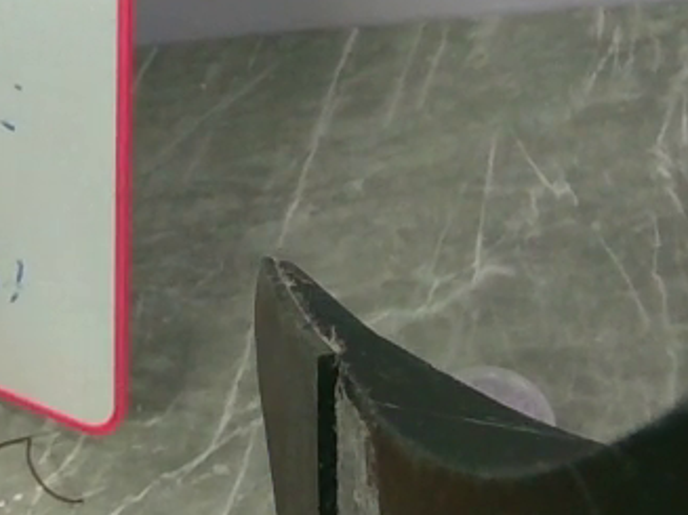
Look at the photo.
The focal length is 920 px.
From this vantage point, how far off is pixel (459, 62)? 63.6 cm
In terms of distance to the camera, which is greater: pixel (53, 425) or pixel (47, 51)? pixel (53, 425)
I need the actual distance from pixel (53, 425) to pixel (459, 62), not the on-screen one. 35.7 cm
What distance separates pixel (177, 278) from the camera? 58.0 cm
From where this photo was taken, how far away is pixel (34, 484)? 52.5 cm
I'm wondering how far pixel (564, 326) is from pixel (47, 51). 31.8 cm
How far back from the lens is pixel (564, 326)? 54.3 cm
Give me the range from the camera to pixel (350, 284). 56.7 cm
